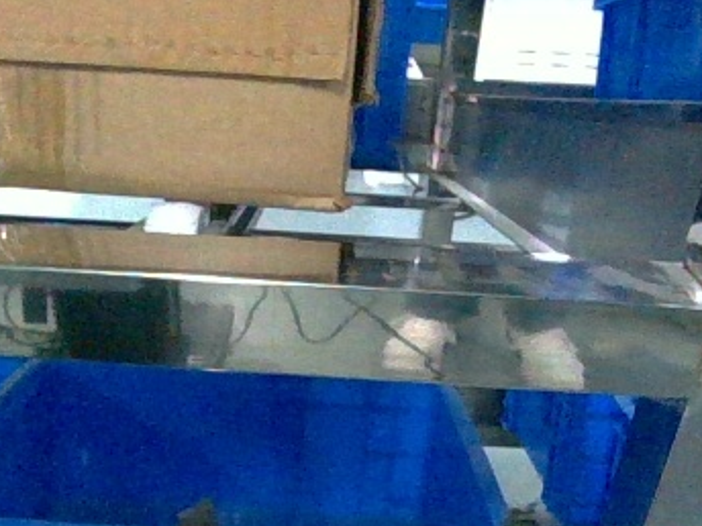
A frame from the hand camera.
From the viewpoint of this photo, the surface at [358, 467] is 835mm away.
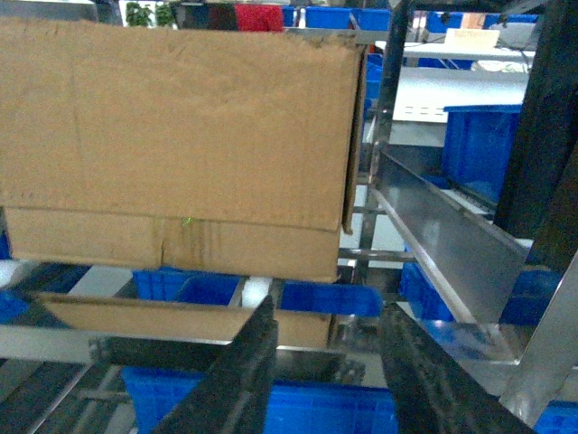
From the viewpoint of this photo, the surface at [176, 116] is 280mm away.
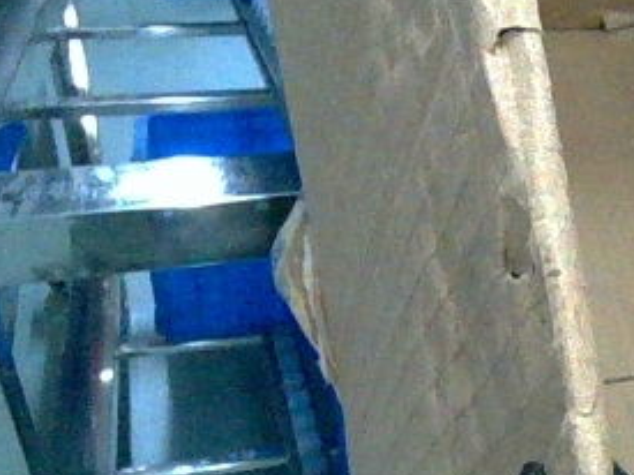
From the viewpoint of this photo, the surface at [317, 337] is 249mm away.
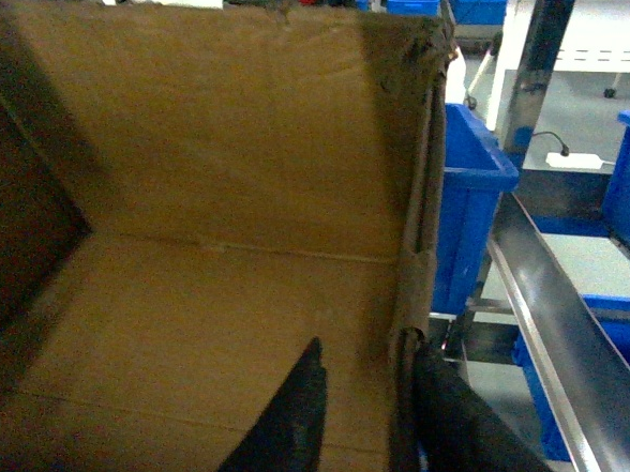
From the viewpoint of this photo, the surface at [199, 33] is 244mm away.
